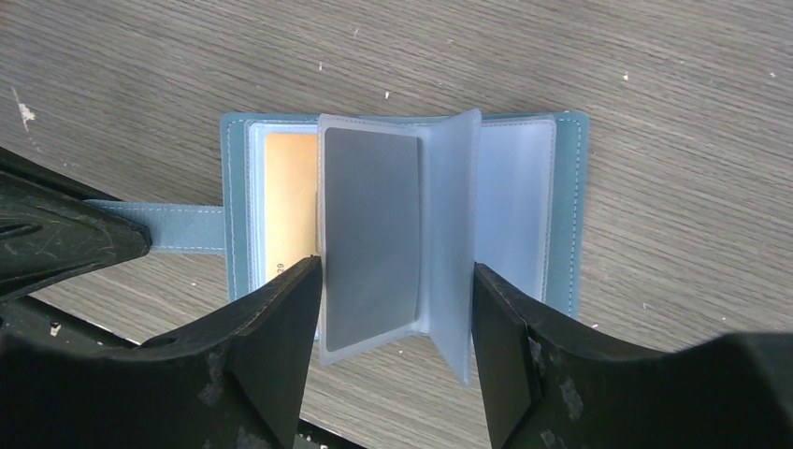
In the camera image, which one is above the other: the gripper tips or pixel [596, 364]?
The gripper tips.
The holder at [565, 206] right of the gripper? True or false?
True.
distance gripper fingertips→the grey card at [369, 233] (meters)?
0.018 m.
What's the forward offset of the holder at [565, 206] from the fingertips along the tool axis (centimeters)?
3.5 cm.
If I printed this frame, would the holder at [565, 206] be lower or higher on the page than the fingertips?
Higher.
